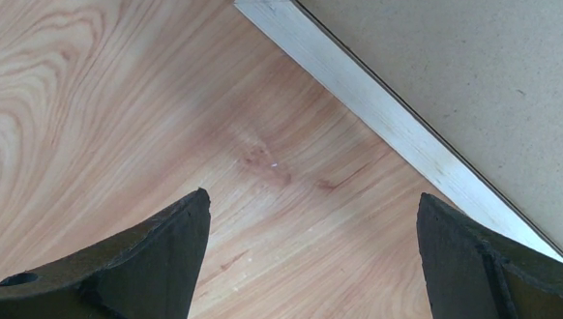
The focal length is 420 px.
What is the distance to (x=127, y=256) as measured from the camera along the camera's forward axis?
90 mm

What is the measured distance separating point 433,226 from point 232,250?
12.7 cm

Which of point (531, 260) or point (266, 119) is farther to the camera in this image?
point (266, 119)

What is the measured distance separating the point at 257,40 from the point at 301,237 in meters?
0.101

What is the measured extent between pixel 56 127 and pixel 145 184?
0.160 ft

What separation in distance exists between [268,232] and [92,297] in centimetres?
14.7

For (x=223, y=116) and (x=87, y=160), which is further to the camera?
(x=87, y=160)

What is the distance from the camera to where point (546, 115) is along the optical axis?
169mm

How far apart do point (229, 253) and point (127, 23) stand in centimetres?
12.3

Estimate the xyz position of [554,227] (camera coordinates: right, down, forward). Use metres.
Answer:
(0.132, 0.033, 0.192)

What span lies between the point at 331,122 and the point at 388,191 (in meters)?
0.045

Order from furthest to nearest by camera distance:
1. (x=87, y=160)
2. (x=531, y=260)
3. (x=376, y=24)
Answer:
1. (x=87, y=160)
2. (x=376, y=24)
3. (x=531, y=260)

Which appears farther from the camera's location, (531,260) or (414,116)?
(414,116)

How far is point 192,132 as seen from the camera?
198mm

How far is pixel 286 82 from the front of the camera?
0.181 metres

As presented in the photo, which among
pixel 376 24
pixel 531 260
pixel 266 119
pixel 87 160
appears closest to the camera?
pixel 531 260

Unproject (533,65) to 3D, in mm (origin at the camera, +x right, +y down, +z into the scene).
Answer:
(103, -39, 161)

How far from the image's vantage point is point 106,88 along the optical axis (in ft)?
0.637

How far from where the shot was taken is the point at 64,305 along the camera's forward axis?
6.6 cm

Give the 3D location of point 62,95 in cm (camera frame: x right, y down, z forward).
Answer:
(-10.0, -3.0, 19.9)

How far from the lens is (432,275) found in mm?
125

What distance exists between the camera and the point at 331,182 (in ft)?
0.655

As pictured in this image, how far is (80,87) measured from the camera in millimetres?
196
